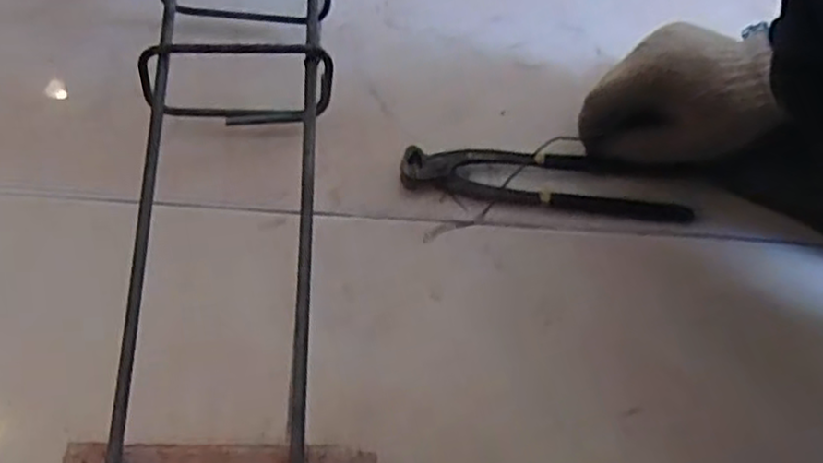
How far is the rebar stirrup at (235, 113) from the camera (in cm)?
54.2
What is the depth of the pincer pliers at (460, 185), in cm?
57.9
